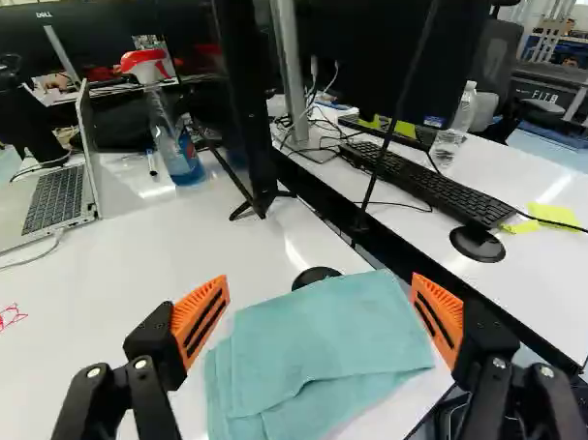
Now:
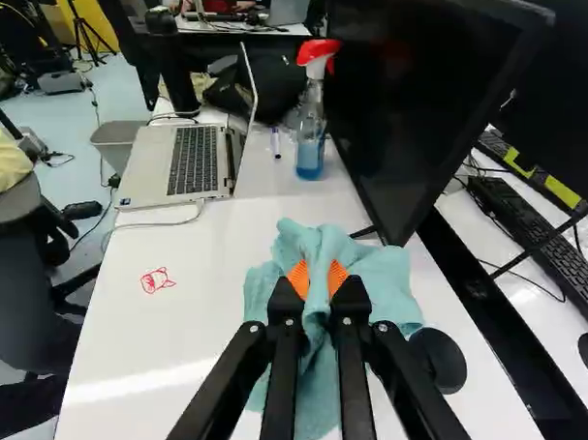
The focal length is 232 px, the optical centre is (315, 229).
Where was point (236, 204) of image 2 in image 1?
[103, 224]
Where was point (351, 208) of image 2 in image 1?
[229, 196]
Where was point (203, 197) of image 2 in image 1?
[63, 226]
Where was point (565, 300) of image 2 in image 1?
[432, 210]
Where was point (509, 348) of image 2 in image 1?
[396, 265]
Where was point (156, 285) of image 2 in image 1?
[5, 323]
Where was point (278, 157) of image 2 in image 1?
[154, 173]
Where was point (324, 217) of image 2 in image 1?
[203, 210]
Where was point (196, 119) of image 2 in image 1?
[64, 164]
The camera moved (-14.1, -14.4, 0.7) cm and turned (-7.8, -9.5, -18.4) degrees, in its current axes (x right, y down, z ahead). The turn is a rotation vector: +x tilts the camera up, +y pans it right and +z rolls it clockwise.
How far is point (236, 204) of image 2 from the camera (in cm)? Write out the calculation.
Match in image 1: (103, 224)
Lens distortion: small
Corrected for the turn = (103, 224) rotated by (7.8, 9.5, 18.4) degrees = (175, 140)
Disparity in y = 140 − 204 = -64 px
Pixels from centre = 140 − 229 = -89 px
Depth = (focal length × move down − pixels from centre × move ahead) ÷ disparity = (232 × (-14.4) − (-89) × 0.7) ÷ (-64) = (-3340.8 − (-62.3)) ÷ (-64) = -3278.5 ÷ (-64) = 51.2 cm
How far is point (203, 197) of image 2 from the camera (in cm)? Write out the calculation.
Match in image 1: (63, 226)
Lens distortion: too large to triangulate
Estimated depth ≈ 49.3 cm
